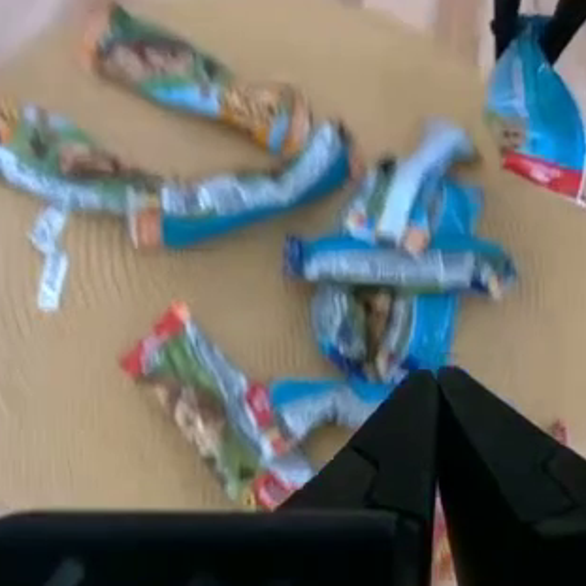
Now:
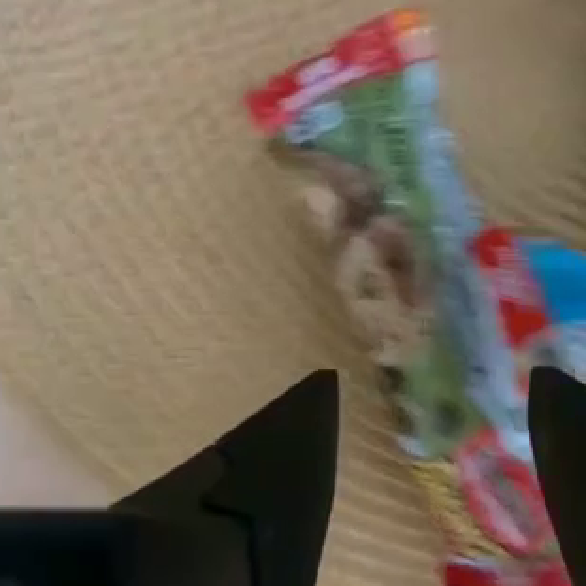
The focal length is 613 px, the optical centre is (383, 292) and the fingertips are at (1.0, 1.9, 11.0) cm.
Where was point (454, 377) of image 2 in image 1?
[241, 451]
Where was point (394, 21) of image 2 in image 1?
[174, 308]
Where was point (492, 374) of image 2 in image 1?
[262, 446]
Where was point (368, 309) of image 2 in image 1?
[191, 430]
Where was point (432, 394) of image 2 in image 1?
[233, 462]
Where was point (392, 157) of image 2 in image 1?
[186, 363]
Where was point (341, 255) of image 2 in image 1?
[174, 412]
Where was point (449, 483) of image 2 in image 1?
[255, 508]
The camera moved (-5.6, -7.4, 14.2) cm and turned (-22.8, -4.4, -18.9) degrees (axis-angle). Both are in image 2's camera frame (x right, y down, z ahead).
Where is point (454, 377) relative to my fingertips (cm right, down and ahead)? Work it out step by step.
In image 1: (241, 451)
Lens distortion: small
Corrected for the turn = (241, 451) rotated by (22.8, 4.4, 18.9) degrees = (288, 161)
Disparity in y = 161 - 377 = -216 px
Pixels from centre = 161 - 292 = -131 px
Depth = (focal length * move down - pixels from centre * move ahead) / disparity = (613 * (-7.4) - (-131) * 14.2) / (-216) = (-4536.2 - (-1860.2)) / (-216) = -2676 / (-216) = 12.4 cm
Right of the camera = (x - centre x) * depth / focal length = (454 - 383) * 12.4 / 613 = 1.4 cm
Down from the camera = (y - centre y) * depth / focal length = (377 - 292) * 12.4 / 613 = 1.7 cm
From the fingertips = (right, down, depth) - fingertips = (1.4, 1.7, 12.4) - (1.0, 1.9, 11.0) = (0.4, -0.2, 1.4) cm
Between the fingers? maybe
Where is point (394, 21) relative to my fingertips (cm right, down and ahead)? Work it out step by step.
In image 1: (174, 308)
Lens distortion: small
Corrected for the turn = (174, 308) rotated by (22.8, 4.4, 18.9) degrees = (257, -9)
Disparity in x = 257 - 394 = -137 px
Pixels from centre = 257 - 383 = -126 px
Depth = (focal length * move right - pixels from centre * move ahead) / disparity = (613 * (-5.6) - (-126) * 14.2) / (-137) = (-3432.8 - (-1789.2)) / (-137) = -1643.6 / (-137) = 12.0 cm
Right of the camera = (x - centre x) * depth / focal length = (394 - 383) * 12.0 / 613 = 0.2 cm
Down from the camera = (y - centre y) * depth / focal length = (21 - 292) * 12.0 / 613 = -5.3 cm
From the fingertips = (right, down, depth) - fingertips = (0.2, -5.3, 12.0) - (1.0, 1.9, 11.0) = (-0.8, -7.2, 1.0) cm
Between the fingers? no
